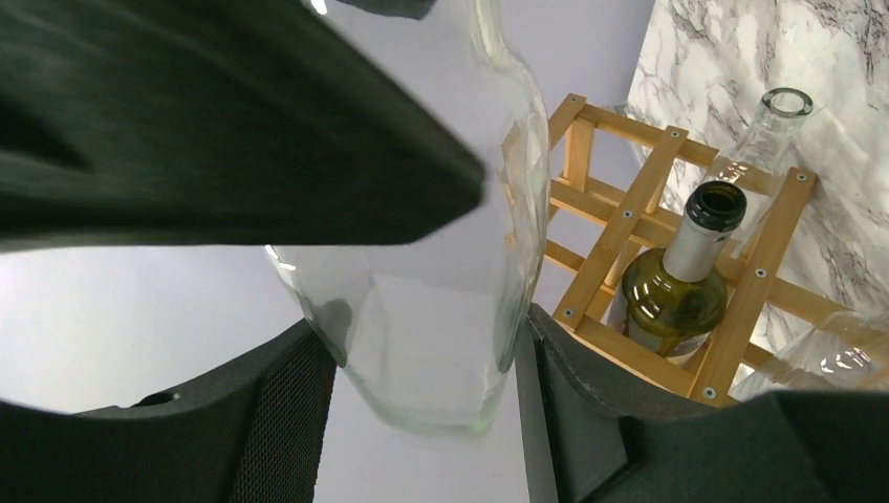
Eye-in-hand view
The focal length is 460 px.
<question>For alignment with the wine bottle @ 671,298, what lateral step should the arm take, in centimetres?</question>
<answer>16.2 centimetres right</answer>
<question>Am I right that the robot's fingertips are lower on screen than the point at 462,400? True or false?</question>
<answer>false</answer>
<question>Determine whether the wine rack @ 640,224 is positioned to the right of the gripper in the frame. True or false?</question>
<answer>true</answer>
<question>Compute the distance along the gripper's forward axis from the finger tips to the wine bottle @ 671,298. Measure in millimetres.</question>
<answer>96 millimetres</answer>
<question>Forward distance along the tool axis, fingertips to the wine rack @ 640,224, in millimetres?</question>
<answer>181 millimetres</answer>
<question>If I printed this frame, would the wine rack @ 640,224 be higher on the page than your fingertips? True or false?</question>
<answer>true</answer>
